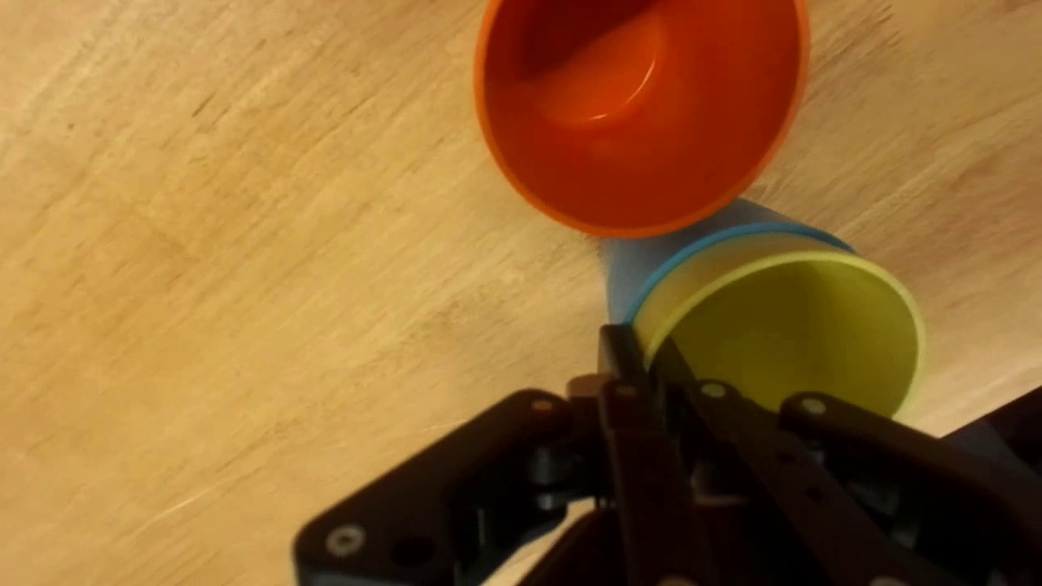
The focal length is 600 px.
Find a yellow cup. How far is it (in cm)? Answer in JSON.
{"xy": [790, 320], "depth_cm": 21.5}
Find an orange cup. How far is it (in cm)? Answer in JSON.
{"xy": [638, 92], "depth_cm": 21.4}
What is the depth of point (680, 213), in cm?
15.7
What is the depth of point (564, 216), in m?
0.151
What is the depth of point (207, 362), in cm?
26.3
